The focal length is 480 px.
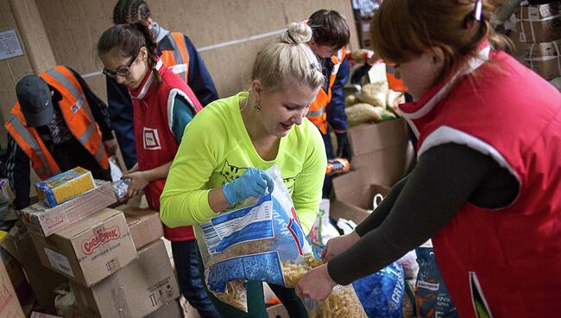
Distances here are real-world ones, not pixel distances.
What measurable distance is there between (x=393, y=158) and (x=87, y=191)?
1.91 meters

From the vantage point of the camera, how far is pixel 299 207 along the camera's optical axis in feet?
5.06

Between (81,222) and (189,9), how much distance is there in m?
1.65

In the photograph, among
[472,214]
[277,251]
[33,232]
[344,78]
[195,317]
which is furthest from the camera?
[344,78]

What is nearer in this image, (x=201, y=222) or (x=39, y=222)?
(x=201, y=222)

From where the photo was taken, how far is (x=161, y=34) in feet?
7.95

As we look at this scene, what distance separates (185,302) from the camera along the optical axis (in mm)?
2176

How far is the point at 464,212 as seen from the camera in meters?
0.89

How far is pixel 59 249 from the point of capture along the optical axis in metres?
1.71

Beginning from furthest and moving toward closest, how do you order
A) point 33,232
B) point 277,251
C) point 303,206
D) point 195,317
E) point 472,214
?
point 195,317
point 33,232
point 303,206
point 277,251
point 472,214

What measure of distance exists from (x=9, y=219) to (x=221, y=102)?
1.45 m

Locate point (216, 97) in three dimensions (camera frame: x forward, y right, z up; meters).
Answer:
(2.55, -0.34, 0.33)

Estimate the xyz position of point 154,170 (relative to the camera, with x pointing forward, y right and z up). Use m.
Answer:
(1.78, -0.47, -0.04)

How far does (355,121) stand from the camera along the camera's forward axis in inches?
116

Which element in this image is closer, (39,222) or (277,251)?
(277,251)

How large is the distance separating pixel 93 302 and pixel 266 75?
44.3 inches

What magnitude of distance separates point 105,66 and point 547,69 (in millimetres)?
2387

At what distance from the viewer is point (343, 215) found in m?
2.72

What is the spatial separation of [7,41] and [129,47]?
4.15 ft

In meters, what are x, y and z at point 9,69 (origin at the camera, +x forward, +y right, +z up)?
(2.62, -1.49, 0.49)

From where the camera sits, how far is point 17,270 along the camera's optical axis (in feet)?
6.95

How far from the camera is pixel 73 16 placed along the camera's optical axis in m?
2.72

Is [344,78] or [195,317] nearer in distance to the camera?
[195,317]
